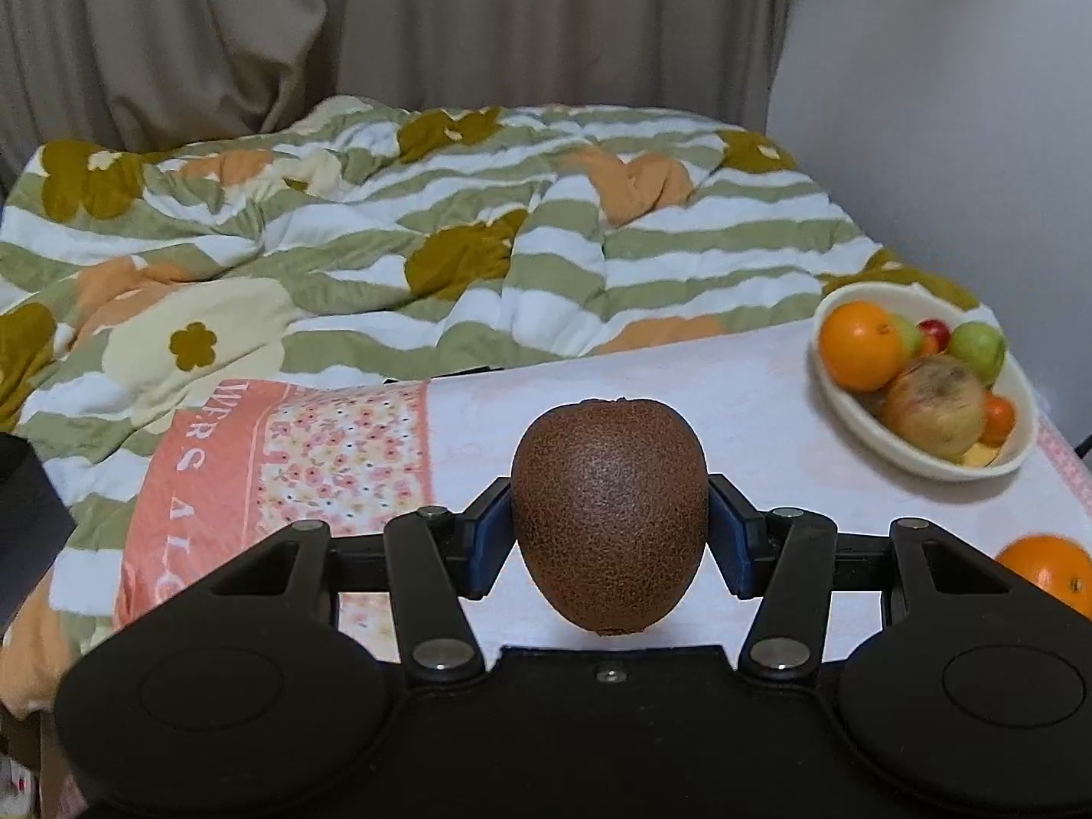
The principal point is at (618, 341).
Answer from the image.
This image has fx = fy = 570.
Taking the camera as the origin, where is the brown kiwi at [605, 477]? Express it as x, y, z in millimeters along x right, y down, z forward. (-2, 26, 124)
